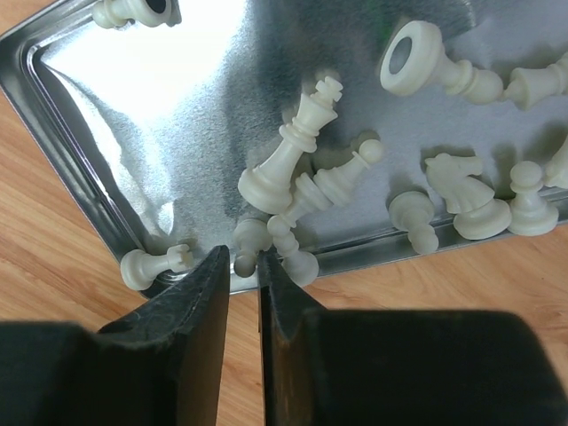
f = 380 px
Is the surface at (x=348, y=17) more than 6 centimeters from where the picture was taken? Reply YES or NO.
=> YES.
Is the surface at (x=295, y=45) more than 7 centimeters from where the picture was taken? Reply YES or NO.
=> YES.
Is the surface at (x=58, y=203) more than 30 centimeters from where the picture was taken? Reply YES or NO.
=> NO.
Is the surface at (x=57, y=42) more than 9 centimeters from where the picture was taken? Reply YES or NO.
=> YES.
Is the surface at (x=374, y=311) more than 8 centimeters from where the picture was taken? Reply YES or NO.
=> NO.
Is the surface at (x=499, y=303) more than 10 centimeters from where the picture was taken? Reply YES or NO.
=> YES.
